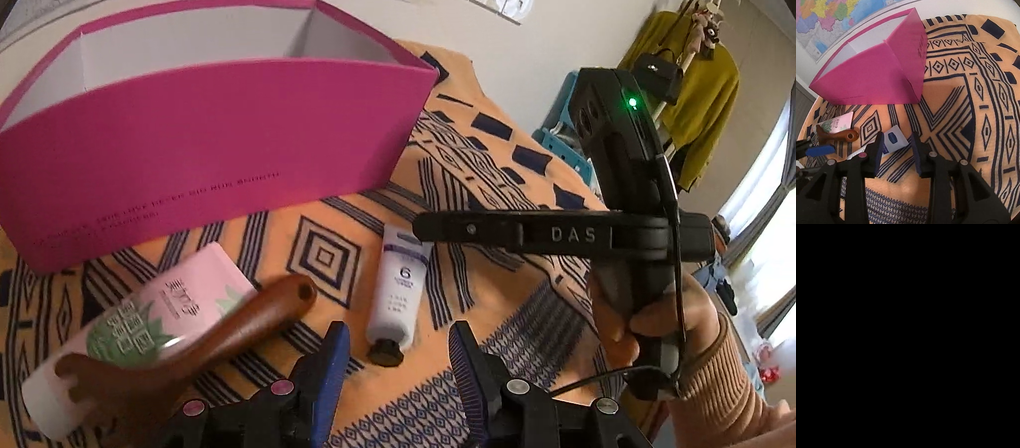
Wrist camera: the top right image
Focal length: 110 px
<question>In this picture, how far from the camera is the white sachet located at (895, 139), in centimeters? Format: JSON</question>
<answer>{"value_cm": 13.5}</answer>
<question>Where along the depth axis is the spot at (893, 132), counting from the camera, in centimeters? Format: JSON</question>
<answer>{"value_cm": 14.2}</answer>
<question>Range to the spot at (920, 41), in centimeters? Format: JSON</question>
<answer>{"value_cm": 18.3}</answer>
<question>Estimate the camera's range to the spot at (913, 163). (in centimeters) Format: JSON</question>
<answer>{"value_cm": 11.8}</answer>
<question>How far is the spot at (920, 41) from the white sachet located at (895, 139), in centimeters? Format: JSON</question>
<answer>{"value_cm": 19.3}</answer>
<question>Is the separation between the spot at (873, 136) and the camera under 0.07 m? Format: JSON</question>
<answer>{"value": false}</answer>
